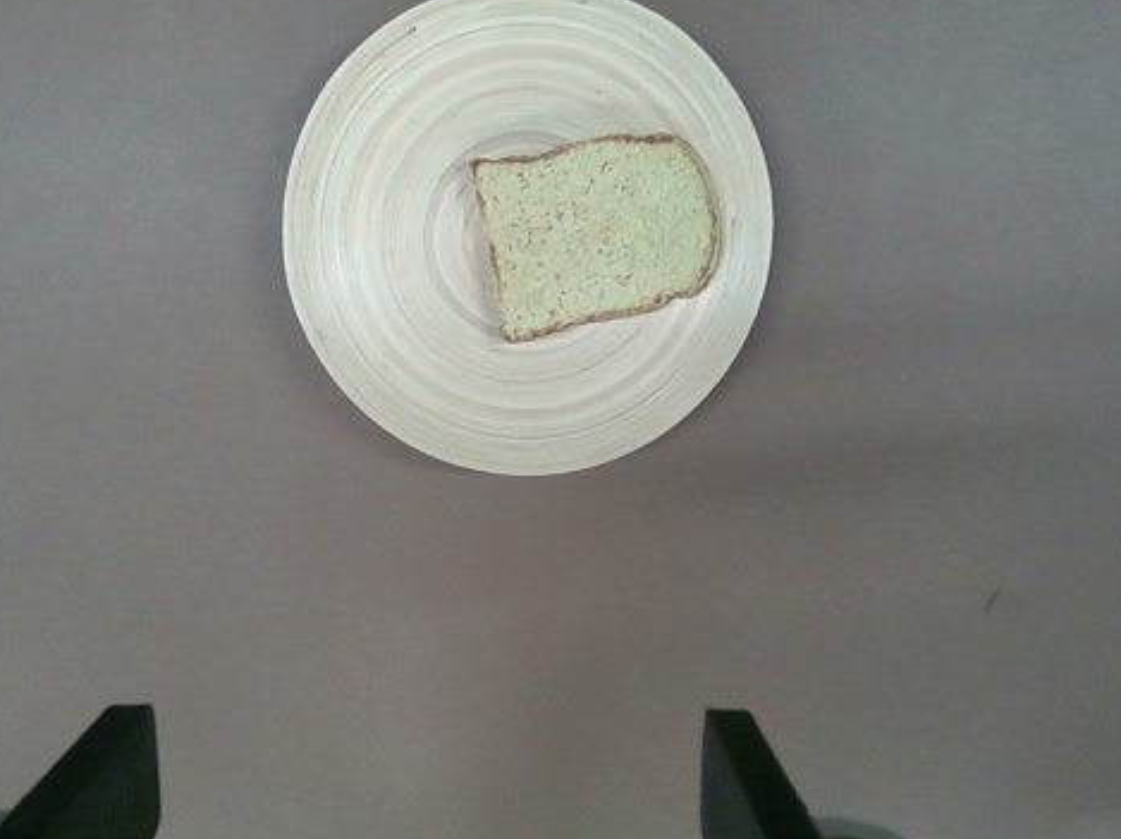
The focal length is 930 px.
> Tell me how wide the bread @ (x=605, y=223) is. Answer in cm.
Roughly 14.1 cm
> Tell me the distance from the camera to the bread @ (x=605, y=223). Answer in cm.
Roughly 57.7 cm
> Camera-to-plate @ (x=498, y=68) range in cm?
Roughly 57.0 cm
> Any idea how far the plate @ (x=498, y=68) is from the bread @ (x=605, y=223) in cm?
Roughly 11.6 cm
